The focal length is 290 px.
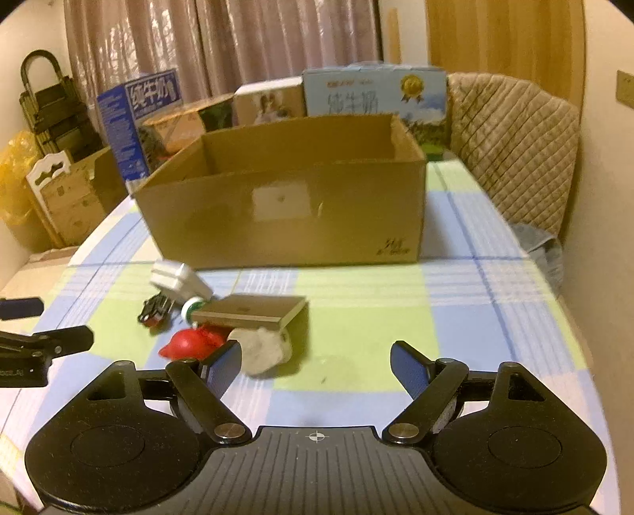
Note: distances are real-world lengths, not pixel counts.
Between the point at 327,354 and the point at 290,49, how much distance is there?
4.773 ft

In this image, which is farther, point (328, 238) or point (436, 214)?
point (436, 214)

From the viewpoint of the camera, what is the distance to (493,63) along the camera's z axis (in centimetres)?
48.3

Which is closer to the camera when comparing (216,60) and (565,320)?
(565,320)

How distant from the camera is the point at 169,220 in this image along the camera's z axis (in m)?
0.324

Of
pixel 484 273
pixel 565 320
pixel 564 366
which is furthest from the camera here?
pixel 484 273

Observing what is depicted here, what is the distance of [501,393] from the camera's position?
64mm

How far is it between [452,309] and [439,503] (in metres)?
0.275

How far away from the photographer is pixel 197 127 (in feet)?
1.590

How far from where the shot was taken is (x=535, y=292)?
27.8cm

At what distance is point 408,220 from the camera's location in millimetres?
299

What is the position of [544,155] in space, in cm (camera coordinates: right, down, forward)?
(58.9, -30.9, 55.1)

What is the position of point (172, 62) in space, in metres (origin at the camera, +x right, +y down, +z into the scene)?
(-0.776, -1.150, 1.161)

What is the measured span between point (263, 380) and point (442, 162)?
1.793 feet

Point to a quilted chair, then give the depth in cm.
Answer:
(511, 147), 56.5 cm

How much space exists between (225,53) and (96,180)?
2.863 feet

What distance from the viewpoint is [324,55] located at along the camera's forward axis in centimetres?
112.8

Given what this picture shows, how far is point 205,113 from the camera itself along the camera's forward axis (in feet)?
1.533
